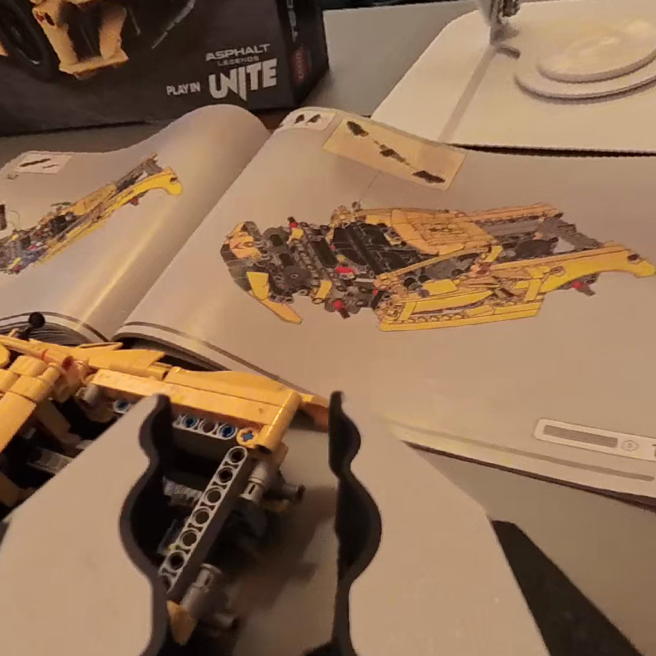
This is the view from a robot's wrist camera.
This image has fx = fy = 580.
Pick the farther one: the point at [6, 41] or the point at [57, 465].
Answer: point at [6, 41]
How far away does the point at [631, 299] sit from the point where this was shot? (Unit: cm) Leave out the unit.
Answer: 25.9
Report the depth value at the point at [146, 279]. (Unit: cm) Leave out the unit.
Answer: 30.9
